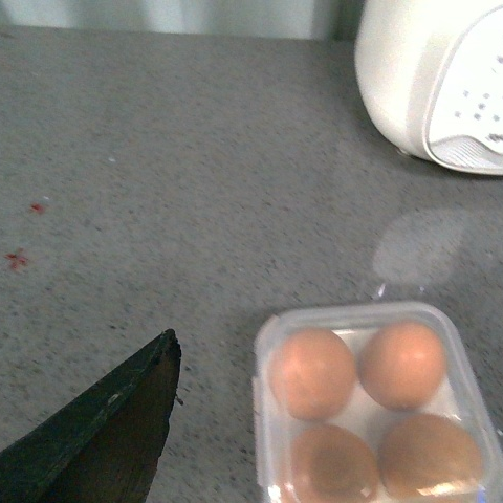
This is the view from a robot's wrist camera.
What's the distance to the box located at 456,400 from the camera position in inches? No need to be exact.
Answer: 7
